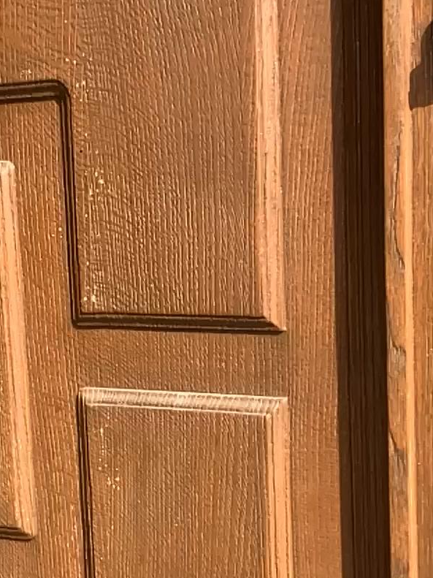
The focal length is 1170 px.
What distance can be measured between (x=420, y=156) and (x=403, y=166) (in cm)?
2

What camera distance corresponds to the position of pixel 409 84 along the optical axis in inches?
37.5

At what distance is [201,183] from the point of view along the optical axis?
3.37 feet

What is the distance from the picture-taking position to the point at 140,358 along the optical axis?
42.5 inches

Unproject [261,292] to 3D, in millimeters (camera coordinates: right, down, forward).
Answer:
(38, 3, 1022)

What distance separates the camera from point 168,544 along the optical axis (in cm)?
108

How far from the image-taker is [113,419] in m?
1.09

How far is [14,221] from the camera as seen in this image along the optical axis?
111cm

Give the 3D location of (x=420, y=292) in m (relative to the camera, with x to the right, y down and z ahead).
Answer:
(0.16, 0.00, 0.97)

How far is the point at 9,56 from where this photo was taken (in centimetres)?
108

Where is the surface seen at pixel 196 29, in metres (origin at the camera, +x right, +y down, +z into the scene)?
(-0.02, -0.22, 1.01)

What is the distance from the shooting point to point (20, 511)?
1.15 m

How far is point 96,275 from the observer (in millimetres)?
1080
